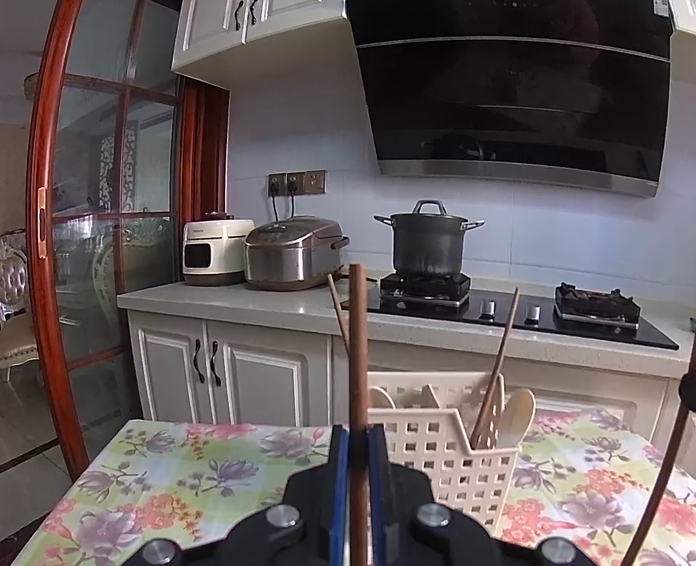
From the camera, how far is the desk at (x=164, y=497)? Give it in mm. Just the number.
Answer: 366
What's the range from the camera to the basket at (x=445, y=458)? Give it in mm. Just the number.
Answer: 298
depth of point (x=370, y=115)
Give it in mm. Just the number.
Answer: 1186
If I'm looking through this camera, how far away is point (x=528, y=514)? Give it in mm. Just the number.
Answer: 345
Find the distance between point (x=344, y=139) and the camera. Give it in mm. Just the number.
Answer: 1435
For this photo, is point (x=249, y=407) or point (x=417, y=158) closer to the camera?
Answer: point (x=249, y=407)
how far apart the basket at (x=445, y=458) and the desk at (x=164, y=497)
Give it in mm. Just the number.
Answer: 309
